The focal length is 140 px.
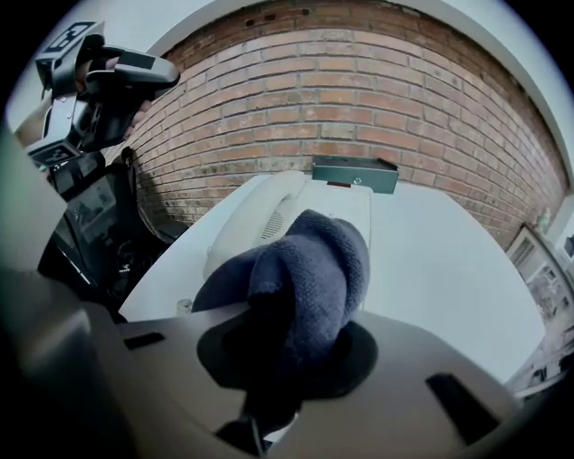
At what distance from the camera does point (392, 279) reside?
162 mm

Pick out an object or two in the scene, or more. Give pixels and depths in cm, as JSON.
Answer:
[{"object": "dark blue-grey cloth", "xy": [311, 271], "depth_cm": 6.3}]

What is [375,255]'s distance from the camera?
19.7 centimetres

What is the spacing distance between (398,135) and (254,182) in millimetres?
540

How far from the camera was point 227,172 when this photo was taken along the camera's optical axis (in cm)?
57.7

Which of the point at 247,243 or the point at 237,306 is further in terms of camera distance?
the point at 247,243

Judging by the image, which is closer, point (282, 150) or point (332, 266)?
point (332, 266)

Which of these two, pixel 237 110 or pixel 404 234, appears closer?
pixel 404 234

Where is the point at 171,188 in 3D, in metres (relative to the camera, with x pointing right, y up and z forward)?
(-0.757, 0.267, 0.726)

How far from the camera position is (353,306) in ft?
0.209

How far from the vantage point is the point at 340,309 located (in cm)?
6.1

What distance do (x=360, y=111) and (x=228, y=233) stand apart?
1.708 ft

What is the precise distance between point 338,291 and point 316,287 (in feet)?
0.041

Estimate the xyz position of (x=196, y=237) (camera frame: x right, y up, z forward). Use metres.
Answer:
(-0.185, -0.017, 0.250)

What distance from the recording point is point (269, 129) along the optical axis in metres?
0.432

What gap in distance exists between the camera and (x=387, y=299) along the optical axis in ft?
0.469

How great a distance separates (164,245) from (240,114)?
730 mm

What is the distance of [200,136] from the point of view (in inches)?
19.32
